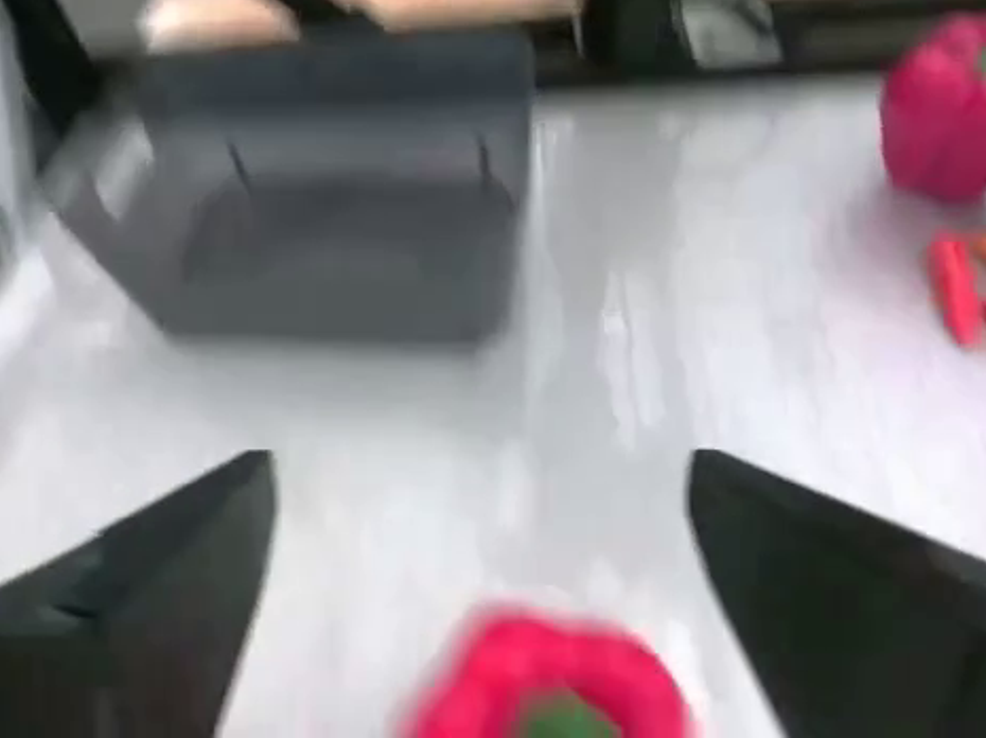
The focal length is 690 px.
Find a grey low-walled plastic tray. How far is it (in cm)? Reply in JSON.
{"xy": [293, 189], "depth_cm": 39.6}
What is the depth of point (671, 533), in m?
0.260
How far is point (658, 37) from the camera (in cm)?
39.7
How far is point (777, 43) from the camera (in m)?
0.399
